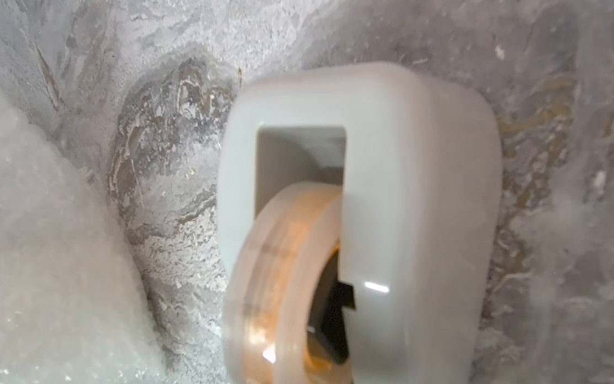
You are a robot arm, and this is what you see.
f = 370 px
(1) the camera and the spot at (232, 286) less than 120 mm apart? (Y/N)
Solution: Y.
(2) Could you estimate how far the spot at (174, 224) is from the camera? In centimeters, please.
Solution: About 18.4 cm.
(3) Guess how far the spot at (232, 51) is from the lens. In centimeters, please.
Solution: About 15.5 cm.
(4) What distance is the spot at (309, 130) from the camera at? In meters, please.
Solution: About 0.078 m.
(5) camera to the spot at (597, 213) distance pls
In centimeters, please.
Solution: About 8.8 cm.
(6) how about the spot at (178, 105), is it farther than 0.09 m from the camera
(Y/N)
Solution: Y.
